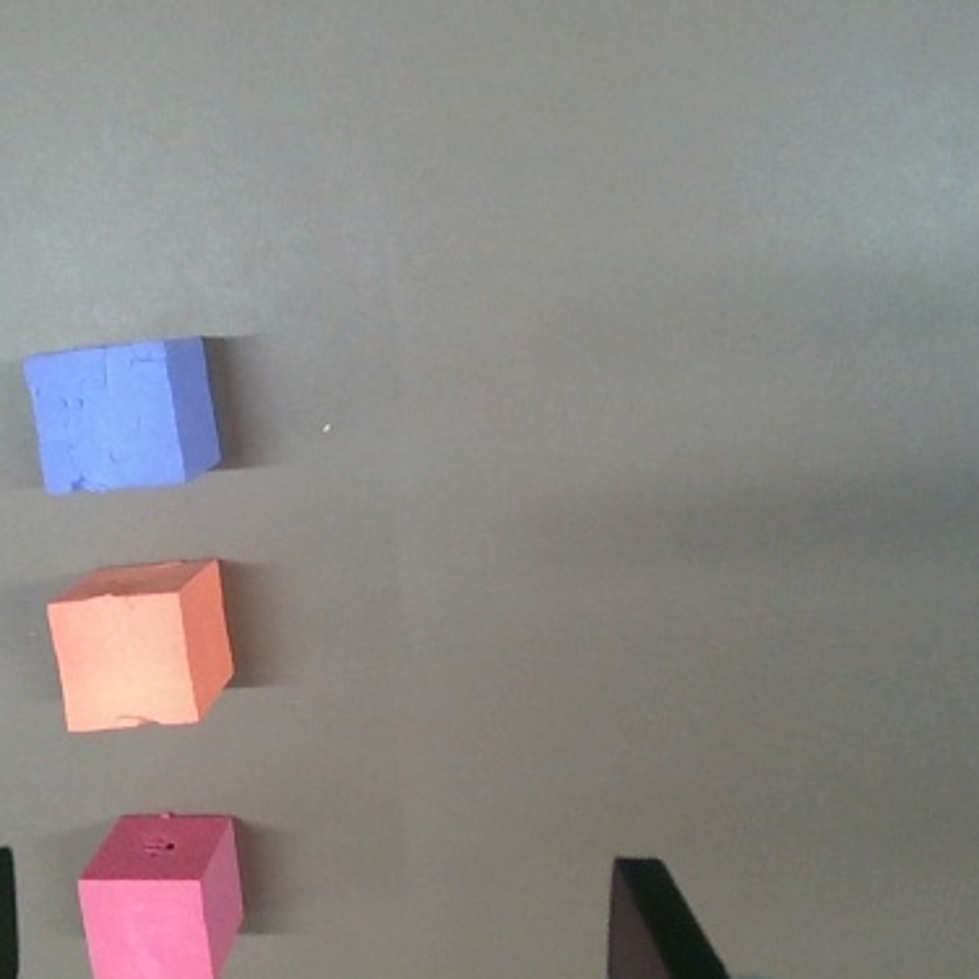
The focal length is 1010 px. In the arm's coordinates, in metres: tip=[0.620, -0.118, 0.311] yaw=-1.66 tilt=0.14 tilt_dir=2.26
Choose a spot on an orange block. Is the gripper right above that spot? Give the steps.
Orange block: pixel (141, 639)
Going straight down, the gripper lands at: (425, 537)
Gap right in the image: about -0.119 m
Gap up in the image: about -0.034 m
Image right, in the arm's axes = (cos(yaw), sin(yaw)) = (cos(-1.66), sin(-1.66)) = (-0.089, -0.996)
Image up, in the arm's axes = (-sin(yaw), cos(yaw)) = (0.996, -0.089)
Move = gap right * image right + gap up * image up = -0.119 * (-0.089, -0.996) + (-0.034) * (0.996, -0.089) = (-0.023, 0.122) m
New position = tip + move = (0.620, -0.118) + (-0.023, 0.122) = (0.597, 0.004) m
Distance to move = sqrt((-0.023)^2 + 0.122^2) = 0.124 m
Lined up (within 0.02 m)? 0.124 >= 0.02, so no
